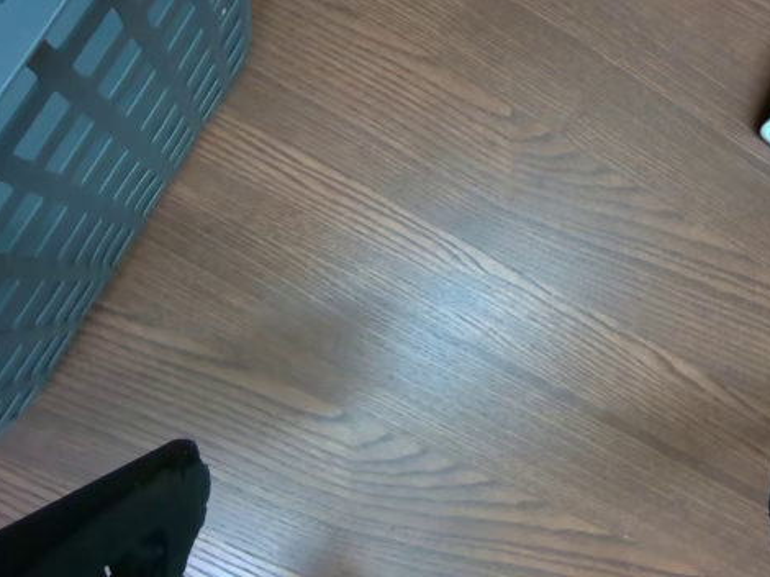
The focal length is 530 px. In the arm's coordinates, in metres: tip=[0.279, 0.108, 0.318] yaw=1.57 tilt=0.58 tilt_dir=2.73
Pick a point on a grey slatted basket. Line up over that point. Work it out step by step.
Grey slatted basket: pixel (95, 68)
Spot straight below the gripper: (355, 355)
Gap right in the picture ≈ -0.109 m
Gap up in the picture ≈ 0.119 m
Picture right, in the arm's axes = (cos(yaw), sin(yaw)) = (cos(1.57), sin(1.57)) = (0.001, 1.000)
Picture up, in the arm's axes = (-sin(yaw), cos(yaw)) = (-1.000, 0.001)
Move = gap right × picture right + gap up × picture up = -0.109 × (0.001, 1.000) + 0.119 × (-1.000, 0.001) = (-0.119, -0.109) m
Goal = tip + move = (0.279, 0.108) + (-0.119, -0.109) = (0.160, -0.001) m
Length of the move = √((-0.119)² + (-0.109)²) = 0.161 m
Already lined up (within 0.02 m)? 0.161 ≥ 0.02, so no
